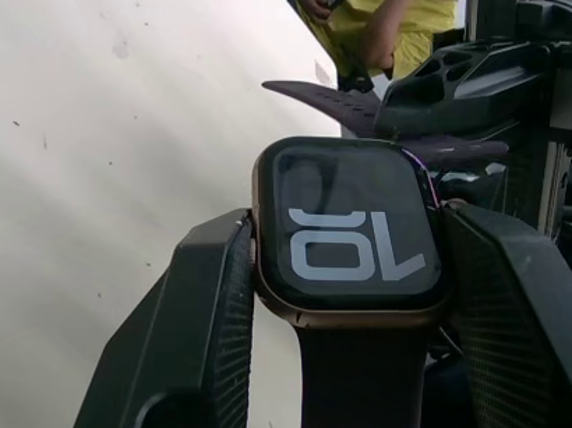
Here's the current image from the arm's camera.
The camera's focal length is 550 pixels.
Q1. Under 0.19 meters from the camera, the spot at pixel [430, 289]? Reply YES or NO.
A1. YES

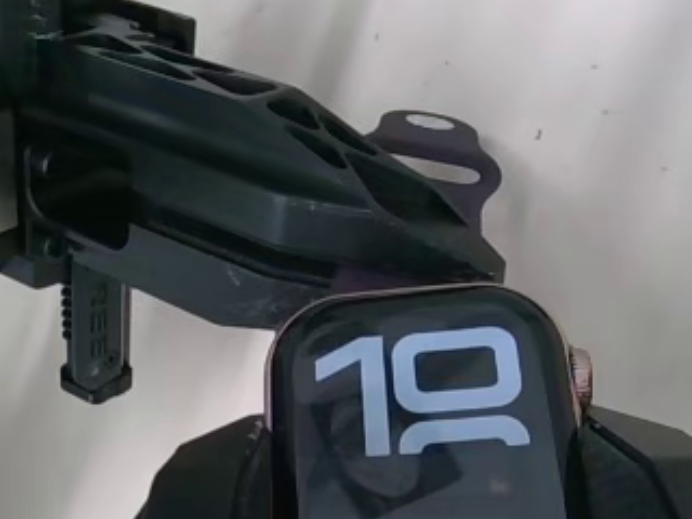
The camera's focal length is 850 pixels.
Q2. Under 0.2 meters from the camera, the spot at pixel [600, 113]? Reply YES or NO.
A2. YES

